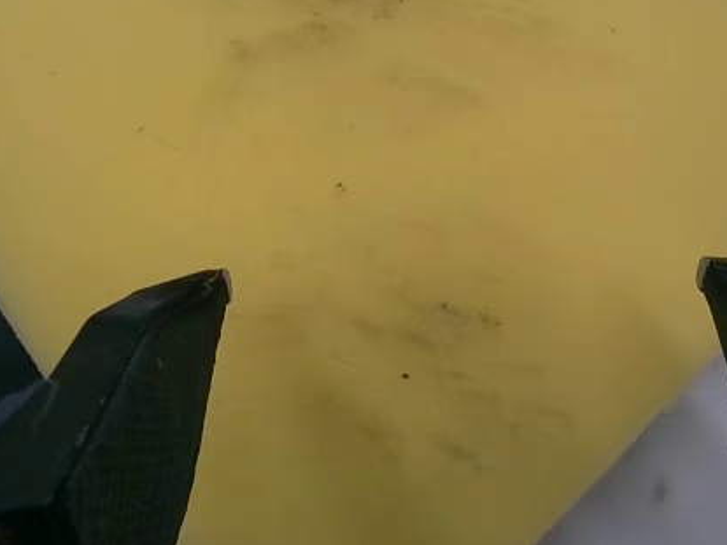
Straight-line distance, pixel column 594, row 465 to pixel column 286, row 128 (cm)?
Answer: Estimated: 9.3 cm.
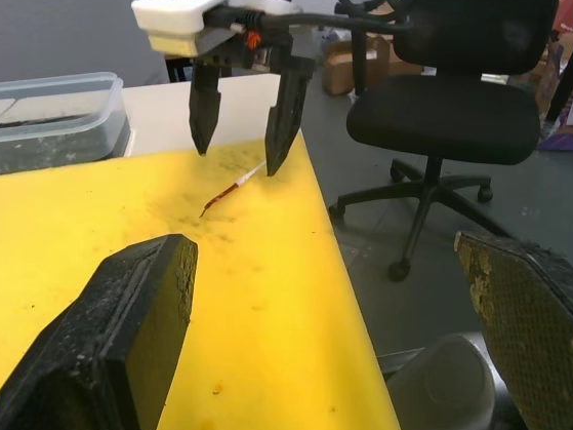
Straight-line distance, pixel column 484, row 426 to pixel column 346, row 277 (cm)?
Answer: Estimated: 17.2 cm.
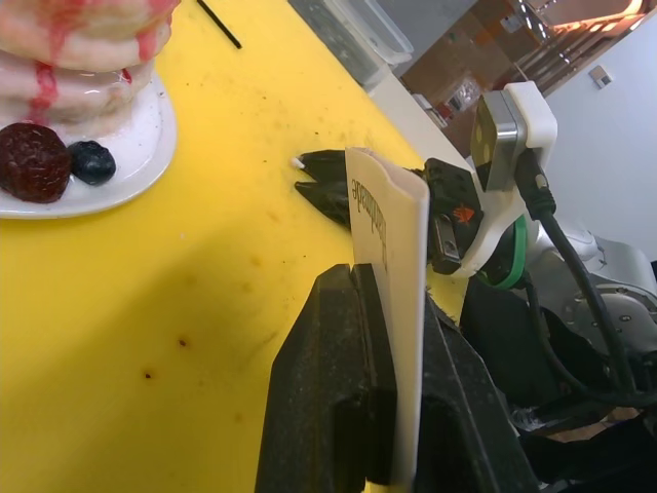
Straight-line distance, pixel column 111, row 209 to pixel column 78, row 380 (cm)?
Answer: Estimated: 5.9 cm.
